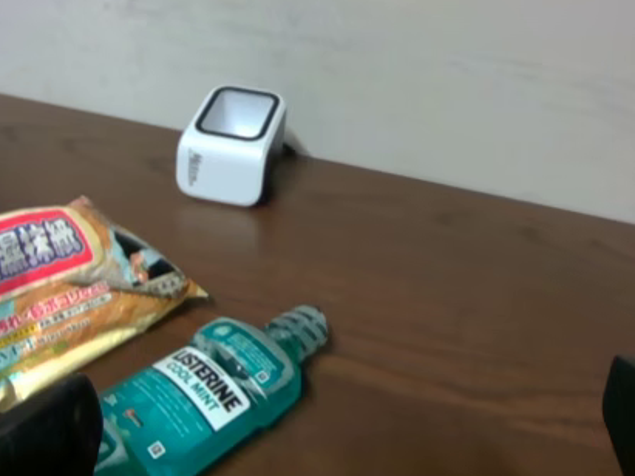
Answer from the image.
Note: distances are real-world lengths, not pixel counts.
A straight line from the point at x=607, y=200 to the point at x=532, y=64 would be eighteen centimetres long.
A straight line from the point at x=408, y=325 to the point at x=220, y=201 would be twenty-three centimetres long.
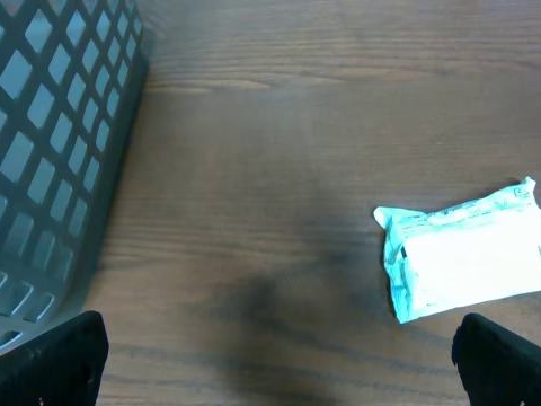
A straight line from the point at x=534, y=134 to the point at x=411, y=284 would be eighteen centimetres long.
A straight line from the point at x=96, y=31 to the point at x=95, y=74 would be three centimetres long.
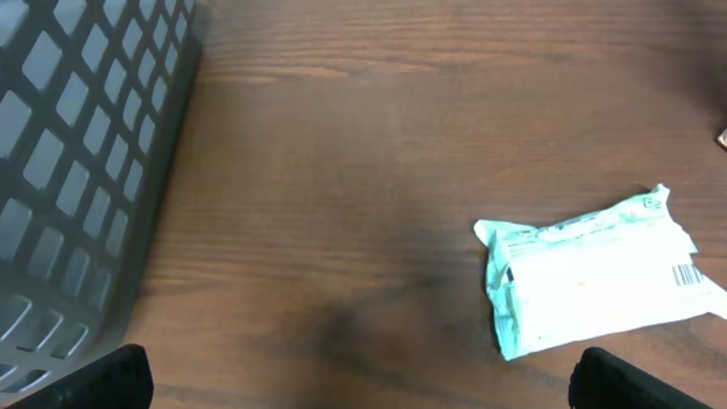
A straight line from the point at x=652, y=108 to the point at x=328, y=102 would be twenty-four centimetres long.
A straight line from the point at x=243, y=400 to the point at x=658, y=331 would be twenty-three centimetres long.
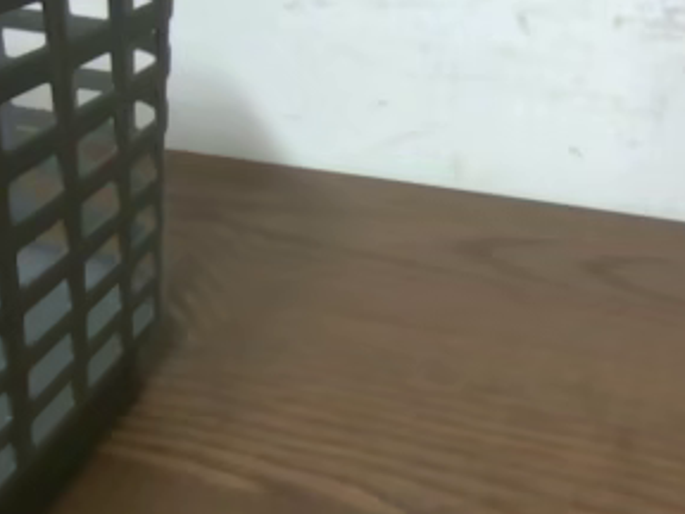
A straight line from the point at x=505, y=286 to the point at x=312, y=403 would be seventeen centimetres long.
A straight line from the point at x=208, y=417 to the point at x=588, y=391 would be nineteen centimetres long.
